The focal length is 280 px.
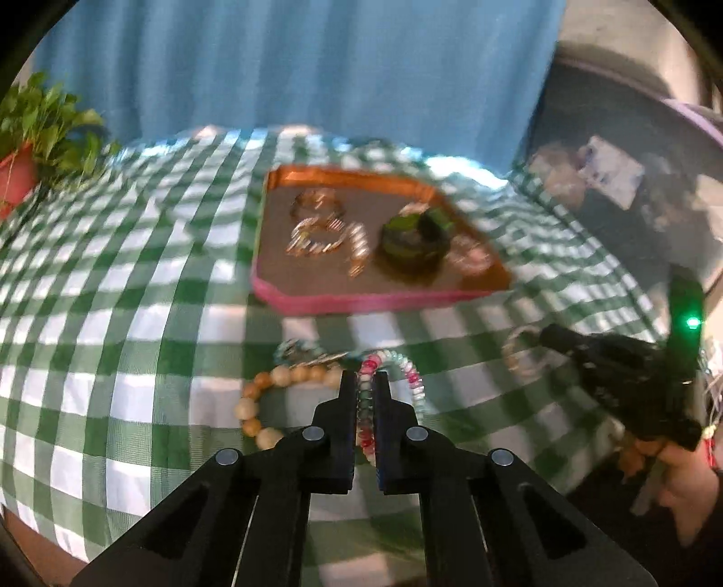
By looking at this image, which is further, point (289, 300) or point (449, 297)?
point (449, 297)

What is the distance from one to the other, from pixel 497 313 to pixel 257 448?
22.7 centimetres

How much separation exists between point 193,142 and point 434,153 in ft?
1.707

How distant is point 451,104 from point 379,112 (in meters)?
0.153

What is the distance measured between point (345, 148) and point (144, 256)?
1.389ft

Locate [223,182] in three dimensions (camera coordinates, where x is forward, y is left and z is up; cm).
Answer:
(30.8, 18.4, 16.2)

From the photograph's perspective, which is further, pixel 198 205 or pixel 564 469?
pixel 198 205

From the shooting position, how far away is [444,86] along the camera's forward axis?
411 millimetres

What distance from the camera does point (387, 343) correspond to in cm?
19.4

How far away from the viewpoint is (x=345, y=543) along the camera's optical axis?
0.100 metres

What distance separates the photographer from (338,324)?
196 millimetres

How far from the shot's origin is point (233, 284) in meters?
0.197

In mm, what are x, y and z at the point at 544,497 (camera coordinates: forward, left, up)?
(42, -42, -44)

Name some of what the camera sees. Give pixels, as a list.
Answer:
- pink-and-white disc-bead bracelet (368, 409)

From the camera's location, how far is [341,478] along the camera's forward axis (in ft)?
0.198

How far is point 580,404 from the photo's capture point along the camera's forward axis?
17.9 cm

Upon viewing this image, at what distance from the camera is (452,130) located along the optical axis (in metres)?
0.489

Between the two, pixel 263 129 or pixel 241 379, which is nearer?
pixel 241 379
